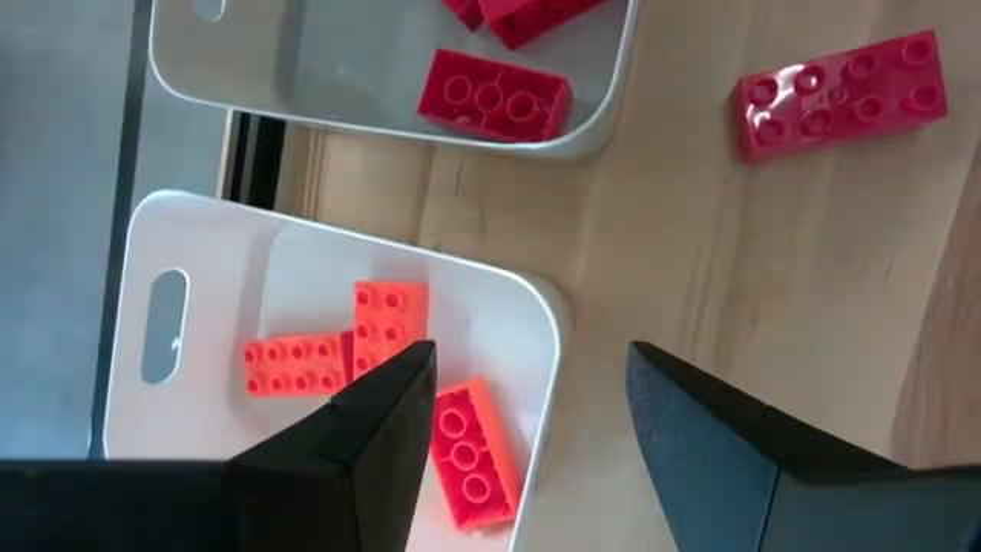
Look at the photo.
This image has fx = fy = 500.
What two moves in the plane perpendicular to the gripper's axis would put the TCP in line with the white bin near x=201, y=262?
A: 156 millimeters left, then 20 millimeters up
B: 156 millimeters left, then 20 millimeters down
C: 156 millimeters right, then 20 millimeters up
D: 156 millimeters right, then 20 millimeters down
B
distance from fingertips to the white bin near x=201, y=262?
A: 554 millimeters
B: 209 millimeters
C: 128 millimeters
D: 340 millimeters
B
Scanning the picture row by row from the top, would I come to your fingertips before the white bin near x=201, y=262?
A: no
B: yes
A
